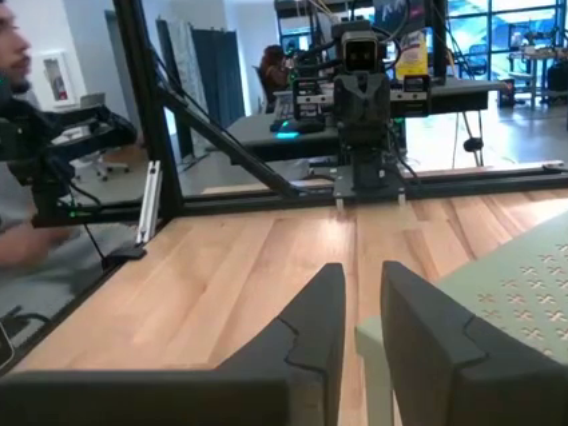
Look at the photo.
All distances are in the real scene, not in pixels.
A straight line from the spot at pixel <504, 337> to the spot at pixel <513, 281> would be 13.0 centimetres long.
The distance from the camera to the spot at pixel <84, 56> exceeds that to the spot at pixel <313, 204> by 386.8 centimetres.
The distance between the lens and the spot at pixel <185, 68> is 456.8 centimetres.
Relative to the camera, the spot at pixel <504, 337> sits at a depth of 6.6 centimetres.
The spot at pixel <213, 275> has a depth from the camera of 56.9 centimetres.
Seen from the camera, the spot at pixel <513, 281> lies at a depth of 17.9 centimetres.
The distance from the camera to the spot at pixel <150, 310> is 50.7 centimetres.
